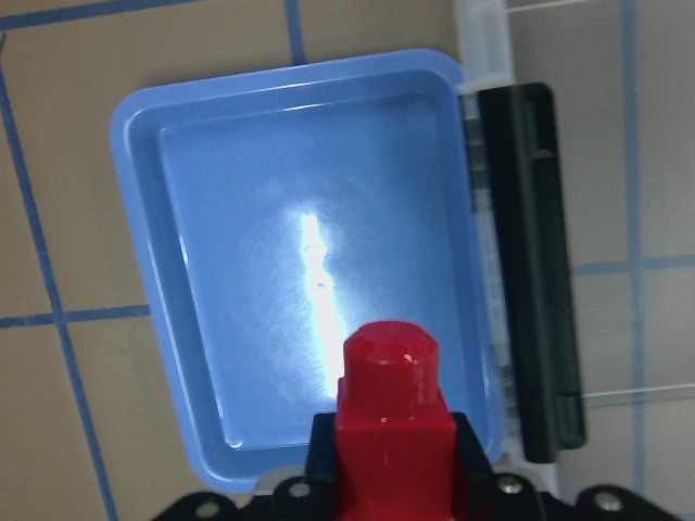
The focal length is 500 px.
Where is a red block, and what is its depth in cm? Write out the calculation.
Pixel: (391, 417)
Edges: (335, 420), (454, 420)
Size in the image = 454 - 335 = 119 px
Physical size: about 3.1 cm
Depth = focal length * physical size / size in the image = 500 * 3.1 / 119 = 13.0 cm
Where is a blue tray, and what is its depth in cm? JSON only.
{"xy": [218, 217], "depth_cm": 38.0}
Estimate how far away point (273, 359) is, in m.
0.408
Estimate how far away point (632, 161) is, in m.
0.363
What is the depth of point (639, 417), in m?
0.411
